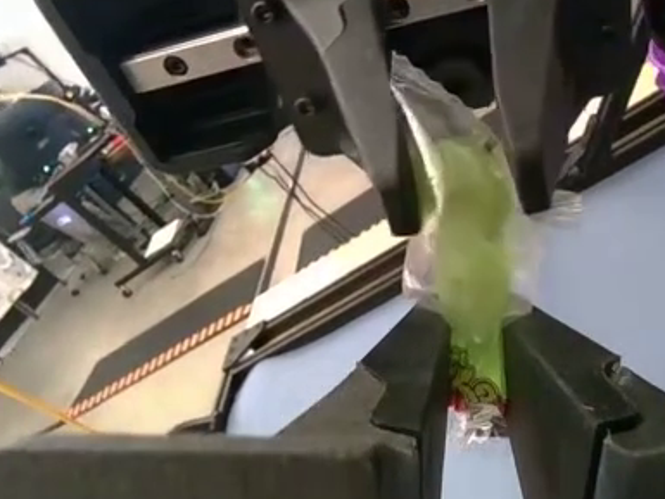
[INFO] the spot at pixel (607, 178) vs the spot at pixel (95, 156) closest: The spot at pixel (607, 178)
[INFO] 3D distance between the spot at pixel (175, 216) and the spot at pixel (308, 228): 2.1 m
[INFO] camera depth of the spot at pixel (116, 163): 4.9 m
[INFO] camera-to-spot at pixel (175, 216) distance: 5.2 m
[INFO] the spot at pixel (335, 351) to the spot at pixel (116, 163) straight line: 4.6 m
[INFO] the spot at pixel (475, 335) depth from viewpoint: 0.1 m
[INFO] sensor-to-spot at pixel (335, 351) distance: 0.7 m
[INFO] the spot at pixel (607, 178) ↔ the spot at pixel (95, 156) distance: 4.7 m
